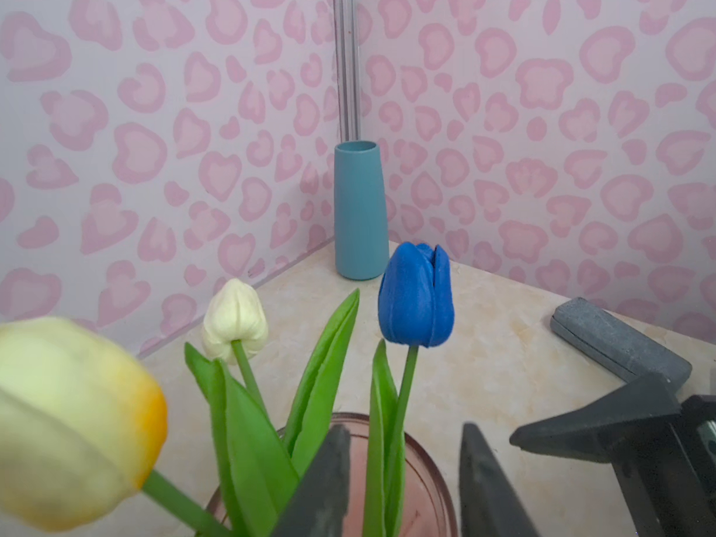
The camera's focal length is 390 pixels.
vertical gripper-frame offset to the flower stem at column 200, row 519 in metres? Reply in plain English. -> The flower stem at column 200, row 519 is 0.04 metres down.
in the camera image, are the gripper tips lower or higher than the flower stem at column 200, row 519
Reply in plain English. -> In the camera image, the gripper tips appear higher than the flower stem at column 200, row 519.
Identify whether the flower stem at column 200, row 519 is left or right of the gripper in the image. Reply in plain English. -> My answer: left.
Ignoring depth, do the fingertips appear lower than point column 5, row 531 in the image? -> No.
